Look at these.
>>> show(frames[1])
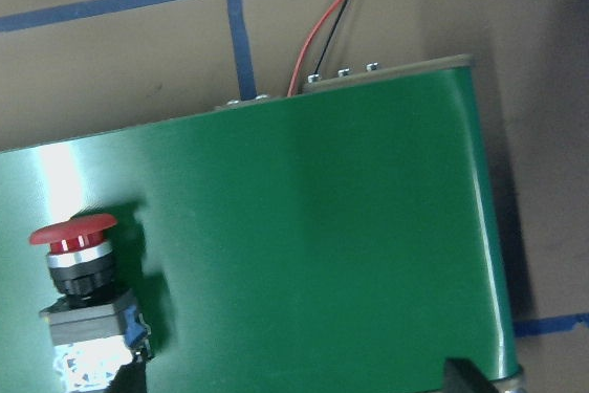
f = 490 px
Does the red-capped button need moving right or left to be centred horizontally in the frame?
right
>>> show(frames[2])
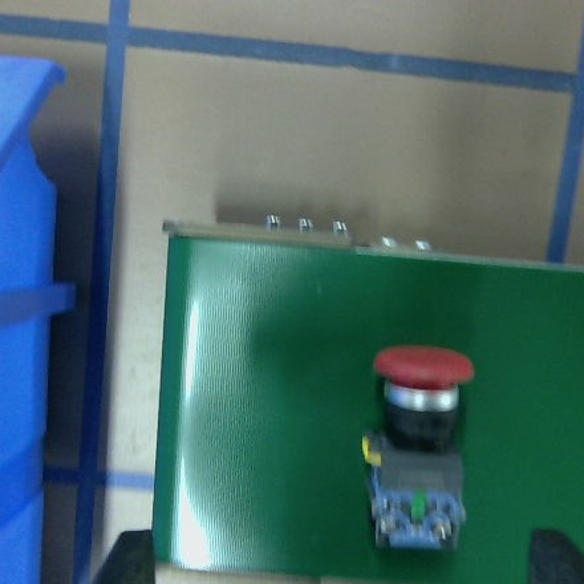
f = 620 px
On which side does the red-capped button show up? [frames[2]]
right
